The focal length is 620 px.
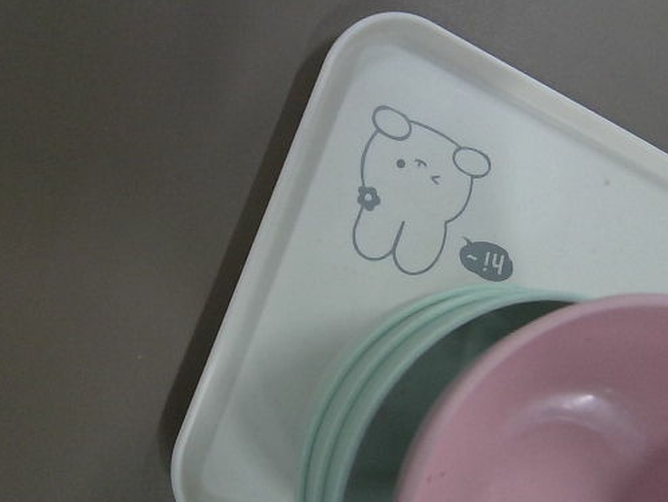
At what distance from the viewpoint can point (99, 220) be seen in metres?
0.230

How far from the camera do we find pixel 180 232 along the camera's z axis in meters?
0.239

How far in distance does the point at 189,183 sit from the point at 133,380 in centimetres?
7.7

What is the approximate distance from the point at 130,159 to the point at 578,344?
0.551ft

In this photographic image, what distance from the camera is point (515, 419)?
0.206 metres

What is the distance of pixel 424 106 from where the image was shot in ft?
0.871

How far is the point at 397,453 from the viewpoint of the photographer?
0.769 ft

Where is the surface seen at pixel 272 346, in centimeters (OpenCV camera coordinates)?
(-2.4, 3.8, 25.1)

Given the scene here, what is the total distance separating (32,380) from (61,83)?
0.106 meters

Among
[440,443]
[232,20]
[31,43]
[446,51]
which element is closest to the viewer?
[440,443]

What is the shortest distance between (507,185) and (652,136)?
0.291ft

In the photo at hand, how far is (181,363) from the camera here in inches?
9.49

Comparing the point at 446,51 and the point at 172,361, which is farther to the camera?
the point at 446,51

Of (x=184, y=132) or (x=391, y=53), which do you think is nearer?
(x=184, y=132)

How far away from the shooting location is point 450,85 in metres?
0.268

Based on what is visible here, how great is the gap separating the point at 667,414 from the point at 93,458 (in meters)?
0.203

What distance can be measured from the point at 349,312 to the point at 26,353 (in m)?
0.122

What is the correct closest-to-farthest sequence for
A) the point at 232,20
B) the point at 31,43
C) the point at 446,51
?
1. the point at 31,43
2. the point at 232,20
3. the point at 446,51

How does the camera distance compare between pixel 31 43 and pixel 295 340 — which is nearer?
pixel 31 43

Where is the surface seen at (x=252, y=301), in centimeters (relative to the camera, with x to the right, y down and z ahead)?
(-3.2, 2.0, 24.7)

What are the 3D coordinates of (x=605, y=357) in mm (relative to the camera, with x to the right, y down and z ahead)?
(86, 34, 197)

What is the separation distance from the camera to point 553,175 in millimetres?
287

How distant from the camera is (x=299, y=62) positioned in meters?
0.249
